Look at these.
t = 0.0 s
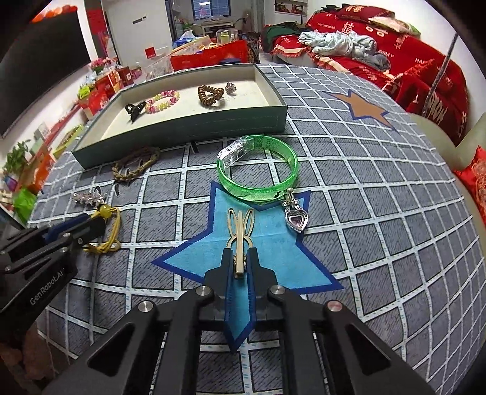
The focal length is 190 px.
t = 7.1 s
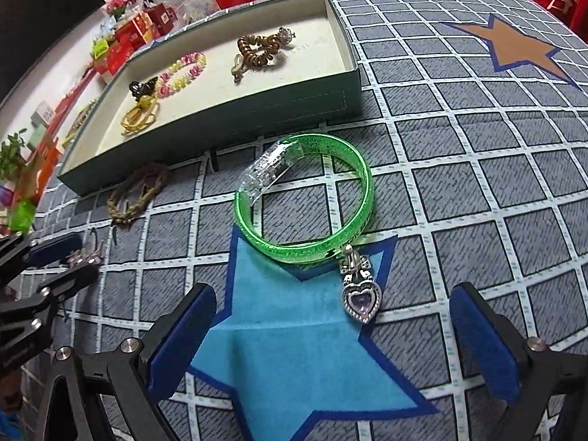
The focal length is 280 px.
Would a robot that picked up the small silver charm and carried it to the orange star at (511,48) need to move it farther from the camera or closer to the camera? farther
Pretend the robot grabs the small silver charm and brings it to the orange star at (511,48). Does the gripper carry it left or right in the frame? right
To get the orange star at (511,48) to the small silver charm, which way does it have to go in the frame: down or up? down
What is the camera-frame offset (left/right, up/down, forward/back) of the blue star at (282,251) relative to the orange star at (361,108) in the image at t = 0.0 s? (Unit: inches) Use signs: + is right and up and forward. (-7.6, -8.3, -4.7)
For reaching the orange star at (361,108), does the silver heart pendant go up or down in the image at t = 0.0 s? up
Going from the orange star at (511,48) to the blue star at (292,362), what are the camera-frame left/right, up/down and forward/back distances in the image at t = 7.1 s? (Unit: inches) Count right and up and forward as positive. (-8.0, -9.2, -3.8)
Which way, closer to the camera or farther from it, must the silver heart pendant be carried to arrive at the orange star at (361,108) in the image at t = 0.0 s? farther
